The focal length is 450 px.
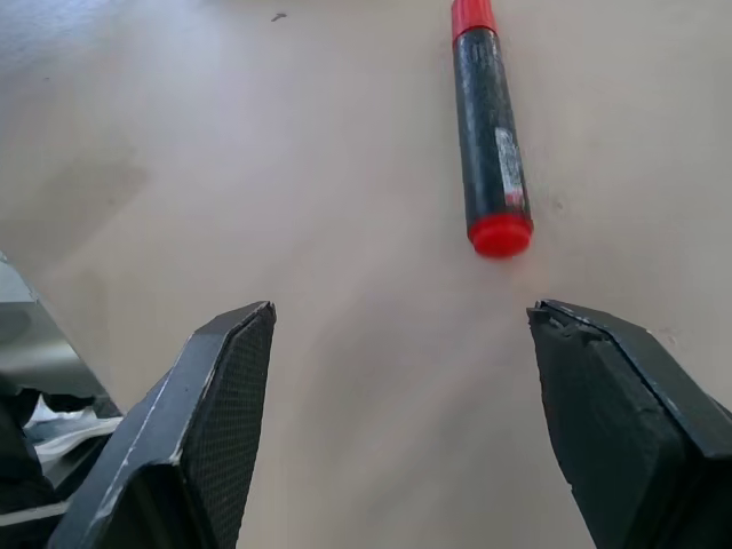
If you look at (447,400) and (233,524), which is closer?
(233,524)

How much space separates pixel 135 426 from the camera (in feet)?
0.195

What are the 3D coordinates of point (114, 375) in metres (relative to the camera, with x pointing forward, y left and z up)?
(0.148, 0.081, -0.033)

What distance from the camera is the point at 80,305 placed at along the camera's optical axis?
169 mm

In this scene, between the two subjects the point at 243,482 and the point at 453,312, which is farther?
the point at 453,312

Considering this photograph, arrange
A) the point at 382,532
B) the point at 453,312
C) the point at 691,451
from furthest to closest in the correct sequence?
the point at 453,312 → the point at 382,532 → the point at 691,451

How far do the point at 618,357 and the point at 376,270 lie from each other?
8.5 cm

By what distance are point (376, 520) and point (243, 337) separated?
5.2 cm

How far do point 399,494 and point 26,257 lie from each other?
187 mm

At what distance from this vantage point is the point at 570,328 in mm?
82

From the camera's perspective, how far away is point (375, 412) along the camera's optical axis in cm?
11.4

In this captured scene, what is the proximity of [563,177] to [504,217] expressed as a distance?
0.034 m

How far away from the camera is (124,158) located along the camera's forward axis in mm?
210

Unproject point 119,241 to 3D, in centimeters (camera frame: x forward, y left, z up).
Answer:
(18.2, 9.8, 1.3)

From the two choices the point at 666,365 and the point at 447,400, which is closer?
the point at 666,365

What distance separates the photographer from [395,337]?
12.9 cm

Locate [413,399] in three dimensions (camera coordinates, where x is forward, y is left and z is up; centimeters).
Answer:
(11.4, -1.4, -3.2)

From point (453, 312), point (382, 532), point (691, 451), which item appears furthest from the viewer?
point (453, 312)

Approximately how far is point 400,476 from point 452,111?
13.0 centimetres

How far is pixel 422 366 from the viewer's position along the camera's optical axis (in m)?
0.121

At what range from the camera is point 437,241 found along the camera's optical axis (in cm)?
14.7

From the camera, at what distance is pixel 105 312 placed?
0.539ft
